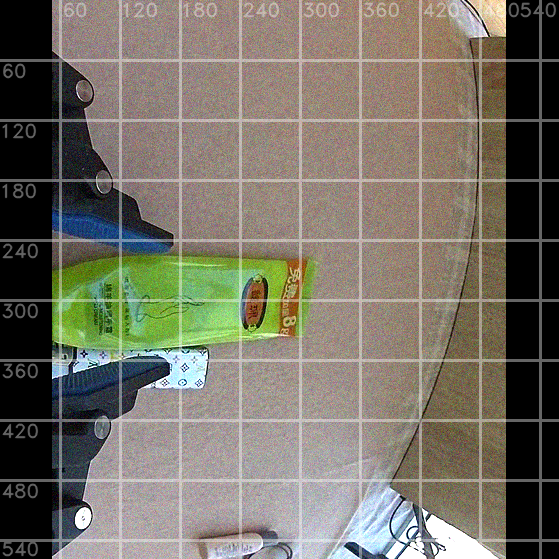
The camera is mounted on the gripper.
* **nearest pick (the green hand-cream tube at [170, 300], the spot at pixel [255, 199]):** the green hand-cream tube at [170, 300]
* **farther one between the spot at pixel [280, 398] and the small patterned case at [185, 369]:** the spot at pixel [280, 398]
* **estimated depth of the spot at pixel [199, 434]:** 17.2 centimeters
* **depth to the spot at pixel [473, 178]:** 27.0 centimeters
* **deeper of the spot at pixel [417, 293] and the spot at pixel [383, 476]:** the spot at pixel [383, 476]
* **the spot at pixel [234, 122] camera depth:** 14.6 centimeters
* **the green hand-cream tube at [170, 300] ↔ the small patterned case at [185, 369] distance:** 3.8 centimeters
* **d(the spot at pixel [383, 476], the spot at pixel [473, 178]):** 34.1 centimeters
